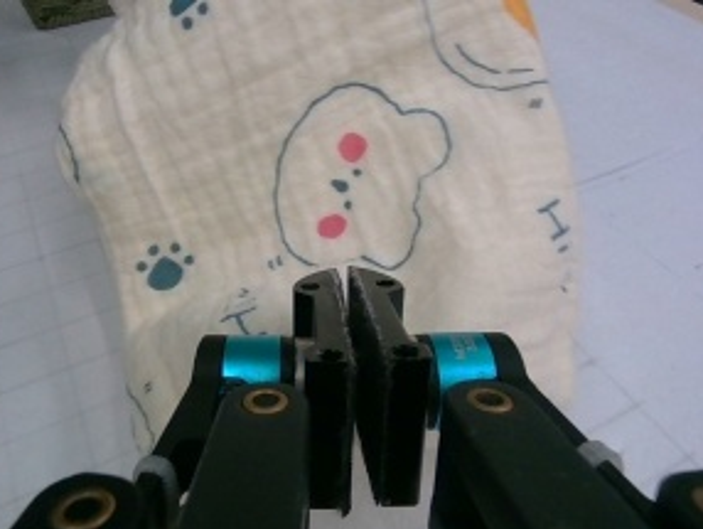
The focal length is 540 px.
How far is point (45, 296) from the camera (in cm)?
20.9
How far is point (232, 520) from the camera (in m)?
0.052
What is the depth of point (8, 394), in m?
0.182
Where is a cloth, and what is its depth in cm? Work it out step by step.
Pixel: (303, 136)
Edge pixels: (102, 227), (569, 174)
Size in pixels = √((569 - 102)² + (227 - 174)²) = 470 px
Real size ≈ 15.5 cm
Distance = focal length · real size / size in pixels = 540 · 15.5 / 470 = 17.8 cm
